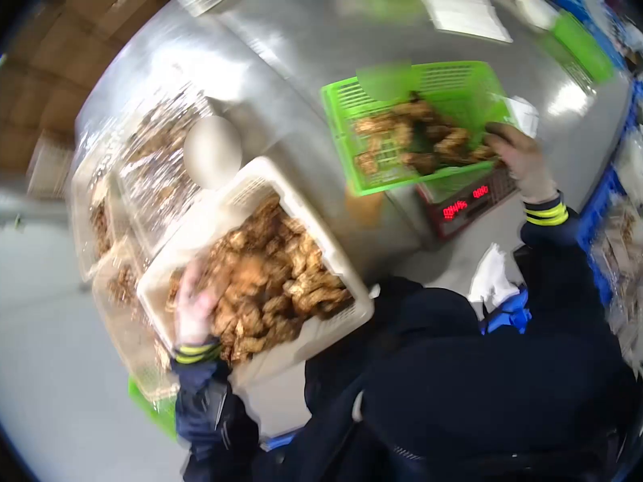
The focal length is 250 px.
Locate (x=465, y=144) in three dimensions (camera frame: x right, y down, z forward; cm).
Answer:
(27.7, -18.8, 39.4)

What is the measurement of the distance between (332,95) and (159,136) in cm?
55.5

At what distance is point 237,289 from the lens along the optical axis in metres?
0.32

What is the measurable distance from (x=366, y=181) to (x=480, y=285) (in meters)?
1.14

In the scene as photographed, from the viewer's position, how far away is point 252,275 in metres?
0.32

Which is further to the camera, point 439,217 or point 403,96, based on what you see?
point 439,217

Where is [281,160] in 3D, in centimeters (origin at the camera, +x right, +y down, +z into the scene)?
(-10.2, -20.7, 60.9)

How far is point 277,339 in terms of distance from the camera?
0.53m

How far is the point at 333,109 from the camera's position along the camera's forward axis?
382mm

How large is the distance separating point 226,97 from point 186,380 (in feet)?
2.42

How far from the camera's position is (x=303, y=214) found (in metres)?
0.41

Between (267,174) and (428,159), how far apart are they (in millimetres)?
298

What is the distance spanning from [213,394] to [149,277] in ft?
1.33

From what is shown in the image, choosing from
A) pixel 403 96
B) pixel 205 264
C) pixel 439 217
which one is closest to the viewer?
pixel 205 264

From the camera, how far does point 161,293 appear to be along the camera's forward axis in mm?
550

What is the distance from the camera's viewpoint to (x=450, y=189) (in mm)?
435

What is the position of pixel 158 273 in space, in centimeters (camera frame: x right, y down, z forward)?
(-41.5, 8.1, 52.4)

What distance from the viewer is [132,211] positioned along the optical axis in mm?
545

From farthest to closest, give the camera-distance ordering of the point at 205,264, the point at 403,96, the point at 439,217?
1. the point at 439,217
2. the point at 403,96
3. the point at 205,264

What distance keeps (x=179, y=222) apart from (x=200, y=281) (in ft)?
0.88

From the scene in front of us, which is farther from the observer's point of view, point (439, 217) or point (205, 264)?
point (439, 217)

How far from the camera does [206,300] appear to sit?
286 mm
